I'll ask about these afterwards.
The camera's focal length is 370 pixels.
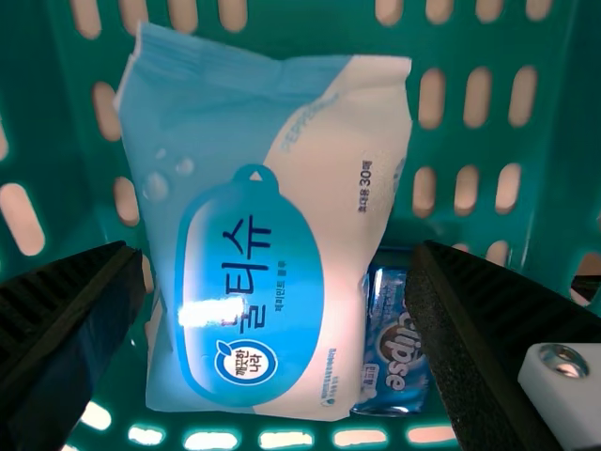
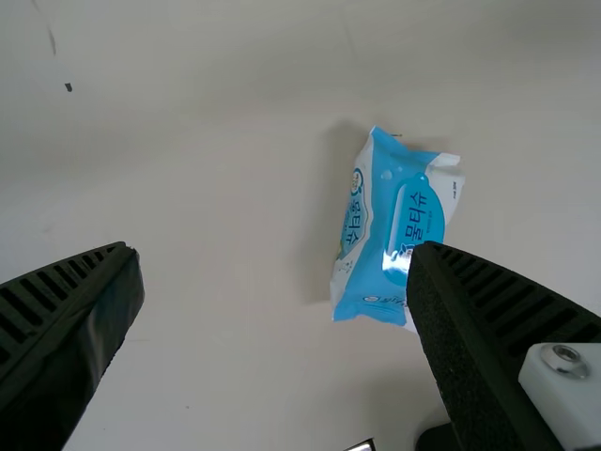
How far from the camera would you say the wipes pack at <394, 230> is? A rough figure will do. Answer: 257 mm
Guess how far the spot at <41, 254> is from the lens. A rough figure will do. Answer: 257 mm
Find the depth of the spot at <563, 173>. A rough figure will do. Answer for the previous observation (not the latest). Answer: 142 mm
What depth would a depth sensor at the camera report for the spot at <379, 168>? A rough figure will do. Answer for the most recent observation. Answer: 267 mm
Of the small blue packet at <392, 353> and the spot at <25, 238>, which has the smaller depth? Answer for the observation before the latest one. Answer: the spot at <25, 238>
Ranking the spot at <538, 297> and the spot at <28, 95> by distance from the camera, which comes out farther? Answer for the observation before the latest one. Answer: the spot at <28, 95>
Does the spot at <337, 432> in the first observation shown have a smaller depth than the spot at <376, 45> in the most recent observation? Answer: yes
